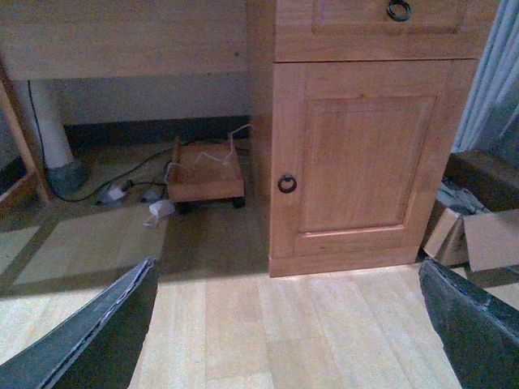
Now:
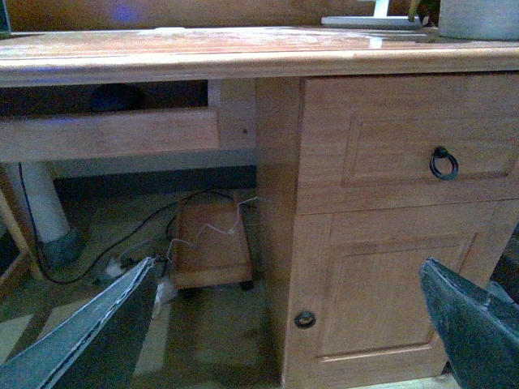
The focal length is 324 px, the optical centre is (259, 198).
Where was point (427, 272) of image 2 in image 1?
on the gripper
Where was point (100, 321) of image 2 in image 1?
on the gripper
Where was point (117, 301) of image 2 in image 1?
on the gripper
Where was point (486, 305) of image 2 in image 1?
on the gripper
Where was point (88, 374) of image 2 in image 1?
on the gripper
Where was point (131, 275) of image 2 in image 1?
on the gripper
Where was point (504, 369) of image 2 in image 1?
on the gripper
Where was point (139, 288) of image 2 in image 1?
on the gripper
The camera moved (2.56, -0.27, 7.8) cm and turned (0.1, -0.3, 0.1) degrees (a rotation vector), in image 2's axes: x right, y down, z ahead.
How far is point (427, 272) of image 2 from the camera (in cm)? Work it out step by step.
Match in image 1: it moves with the camera, so can't triangulate
Estimated depth ≈ 9.8 cm
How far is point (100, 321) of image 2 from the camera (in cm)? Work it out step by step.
Match in image 1: it moves with the camera, so can't triangulate
Estimated depth ≈ 7.1 cm
